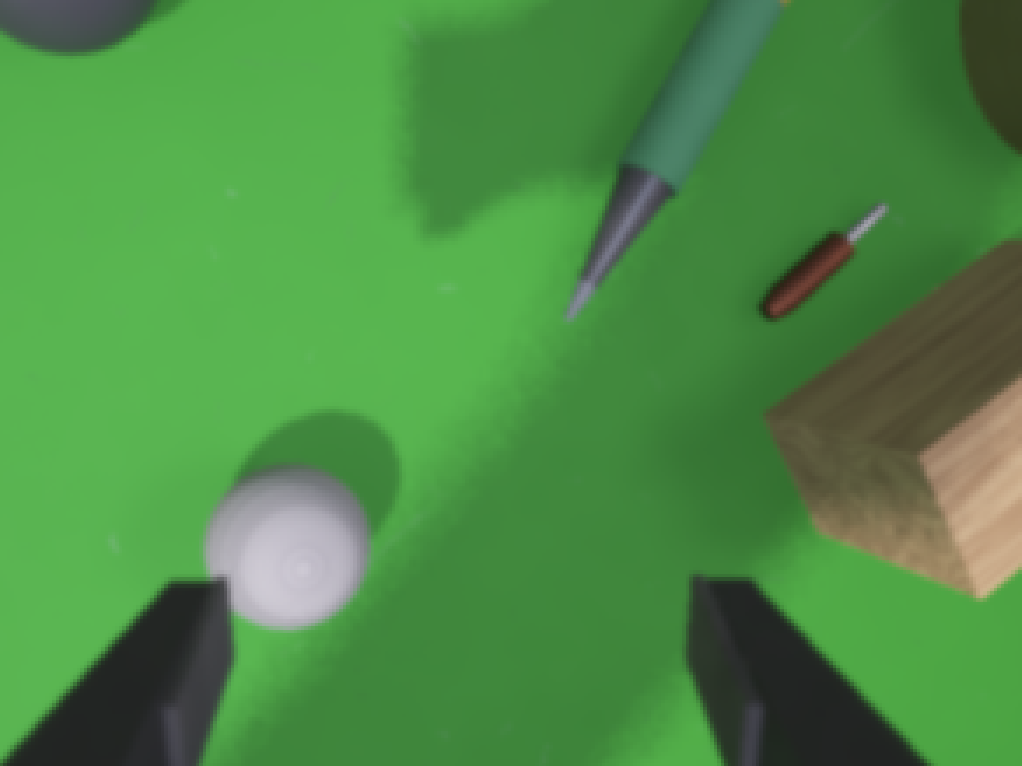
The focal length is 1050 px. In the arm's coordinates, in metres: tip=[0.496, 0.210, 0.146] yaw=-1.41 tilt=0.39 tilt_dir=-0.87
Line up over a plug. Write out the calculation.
Plug: at (817, 267)
Where the gripper would land: (277, 430)
Error right in the picture: about 0.156 m
Error up in the picture: about 0.038 m
Picture right, in the arm's axes = (cos(yaw), sin(yaw)) = (cos(-1.41), sin(-1.41)) = (0.160, -0.987)
Picture up, in the arm's axes = (-sin(yaw), cos(yaw)) = (0.987, 0.160)
Move = error right * picture right + error up * picture up = 0.156 * (0.160, -0.987) + 0.038 * (0.987, 0.160) = (0.062, -0.148) m
Target = tip + move = (0.496, 0.210) + (0.062, -0.148) = (0.558, 0.062) m
Distance to move = sqrt(0.062^2 + (-0.148)^2) = 0.160 m
Lined up before moving (within 0.02 m)? 0.160 >= 0.02, so no
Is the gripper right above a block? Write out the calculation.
Block: at (1009, 403)
Where the gripper would land: (277, 430)
Error right in the picture: about 0.173 m
Error up in the picture: about 0.005 m
Picture right, in the arm's axes = (cos(yaw), sin(yaw)) = (cos(-1.41), sin(-1.41)) = (0.160, -0.987)
Picture up, in the arm's axes = (-sin(yaw), cos(yaw)) = (0.987, 0.160)
Move = error right * picture right + error up * picture up = 0.173 * (0.160, -0.987) + 0.005 * (0.987, 0.160) = (0.033, -0.170) m
Target = tip + move = (0.496, 0.210) + (0.033, -0.170) = (0.529, 0.040) m
Distance to move = sqrt(0.033^2 + (-0.170)^2) = 0.173 m
Lined up (within 0.02 m)? 0.173 >= 0.02, so no
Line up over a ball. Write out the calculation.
Ball: at (288, 543)
Where the gripper would land: (277, 430)
Error right in the picture: about -0.004 m
Error up in the picture: about -0.020 m
Picture right, in the arm's axes = (cos(yaw), sin(yaw)) = (cos(-1.41), sin(-1.41)) = (0.160, -0.987)
Picture up, in the arm's axes = (-sin(yaw), cos(yaw)) = (0.987, 0.160)
Move = error right * picture right + error up * picture up = -0.004 * (0.160, -0.987) + (-0.020) * (0.987, 0.160) = (-0.020, 0.001) m
Target = tip + move = (0.496, 0.210) + (-0.020, 0.001) = (0.476, 0.211) m
Distance to move = sqrt((-0.020)^2 + 0.001^2) = 0.02002 m
Lined up before moving (within 0.02 m)? 0.02002 >= 0.02, so no
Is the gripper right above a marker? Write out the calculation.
Marker: at (691, 103)
Where the gripper would land: (277, 430)
Error right in the picture: about 0.108 m
Error up in the picture: about 0.082 m
Picture right, in the arm's axes = (cos(yaw), sin(yaw)) = (cos(-1.41), sin(-1.41)) = (0.160, -0.987)
Picture up, in the arm's axes = (-sin(yaw), cos(yaw)) = (0.987, 0.160)
Move = error right * picture right + error up * picture up = 0.108 * (0.160, -0.987) + 0.082 * (0.987, 0.160) = (0.098, -0.093) m
Target = tip + move = (0.496, 0.210) + (0.098, -0.093) = (0.594, 0.117) m
Distance to move = sqrt(0.098^2 + (-0.093)^2) = 0.135 m
Lined up (within 0.02 m)? 0.135 >= 0.02, so no
